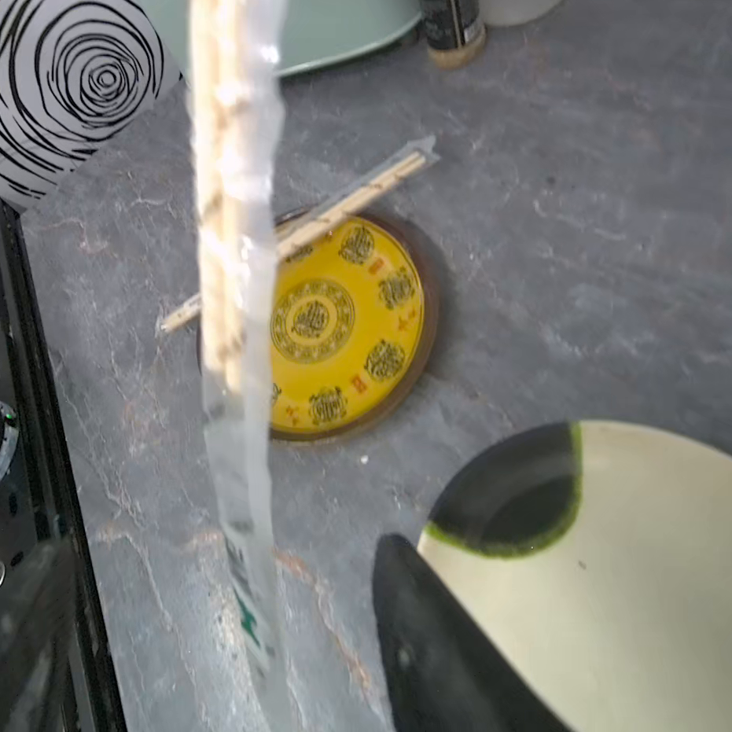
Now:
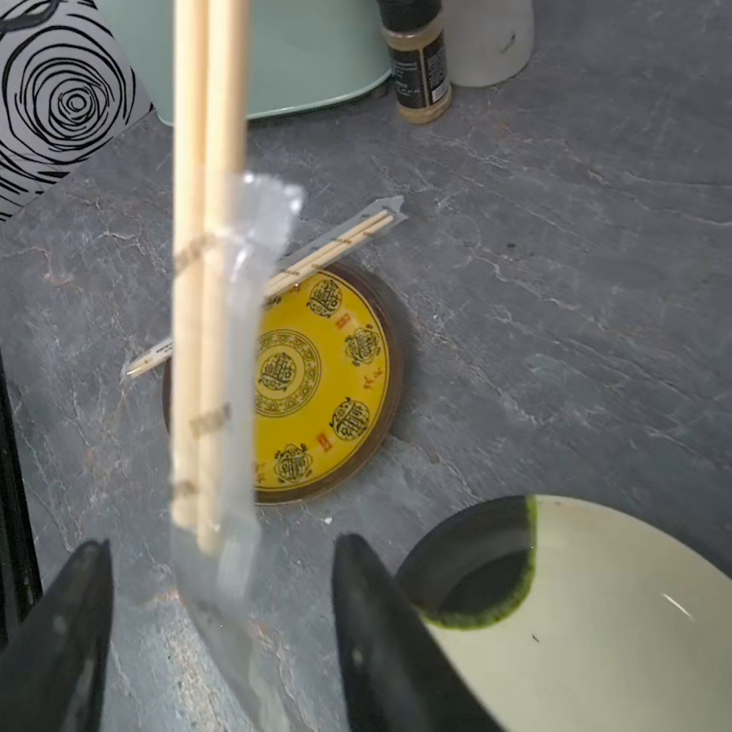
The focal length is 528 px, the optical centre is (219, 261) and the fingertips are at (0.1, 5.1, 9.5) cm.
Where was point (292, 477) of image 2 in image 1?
[327, 419]
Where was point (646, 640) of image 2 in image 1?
[703, 564]
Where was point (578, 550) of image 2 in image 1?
[629, 474]
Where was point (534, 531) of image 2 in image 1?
[579, 456]
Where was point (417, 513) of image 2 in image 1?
[456, 448]
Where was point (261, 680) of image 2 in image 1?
[299, 613]
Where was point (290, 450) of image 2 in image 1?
[324, 393]
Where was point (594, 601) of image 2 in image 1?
[646, 525]
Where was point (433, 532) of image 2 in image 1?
[472, 463]
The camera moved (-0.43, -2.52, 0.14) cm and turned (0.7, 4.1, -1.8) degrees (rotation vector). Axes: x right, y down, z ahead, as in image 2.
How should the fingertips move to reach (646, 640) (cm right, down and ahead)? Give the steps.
Same point in image 1: (703, 564)
Lens distortion: small, but non-square pixels can throw off triangulation
Depth by eye ≈ 20.6 cm
Right of the camera ≈ 16.7 cm
Down from the camera ≈ 13.8 cm
Offset = (right, down, depth) - fingertips = (16.7, 13.8, 20.6) - (0.1, 5.1, 9.5) = (16.6, 8.7, 11.1) cm
Between the fingers? no
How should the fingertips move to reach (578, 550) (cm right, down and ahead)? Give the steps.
Same point in image 1: (629, 474)
Lens distortion: small, but non-square pixels can throw off triangulation
Depth by eye ≈ 22.5 cm
Right of the camera ≈ 15.3 cm
Down from the camera ≈ 11.5 cm
Offset = (right, down, depth) - fingertips = (15.3, 11.5, 22.5) - (0.1, 5.1, 9.5) = (15.2, 6.4, 13.0) cm
Between the fingers? no
